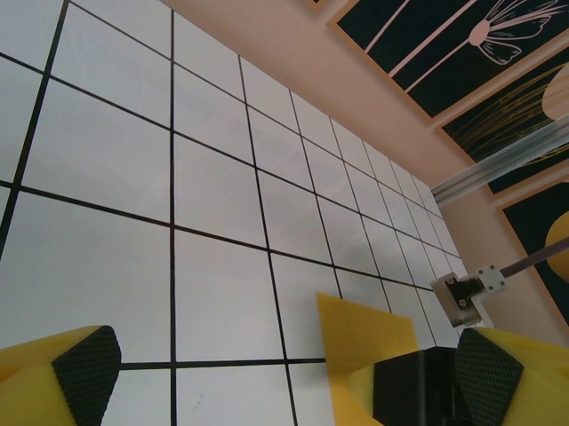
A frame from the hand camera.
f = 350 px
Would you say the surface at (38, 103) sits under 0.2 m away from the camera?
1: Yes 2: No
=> 2
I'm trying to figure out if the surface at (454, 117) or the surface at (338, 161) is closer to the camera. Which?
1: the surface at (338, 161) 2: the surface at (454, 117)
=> 1
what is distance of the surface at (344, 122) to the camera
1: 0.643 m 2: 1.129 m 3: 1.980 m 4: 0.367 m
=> 1
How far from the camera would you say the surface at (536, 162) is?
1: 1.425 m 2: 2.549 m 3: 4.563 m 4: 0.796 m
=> 4
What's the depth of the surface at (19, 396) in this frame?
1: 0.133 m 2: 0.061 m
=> 2
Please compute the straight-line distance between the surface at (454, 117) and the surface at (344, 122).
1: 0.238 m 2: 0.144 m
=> 1
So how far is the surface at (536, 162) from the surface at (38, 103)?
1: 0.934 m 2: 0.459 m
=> 1
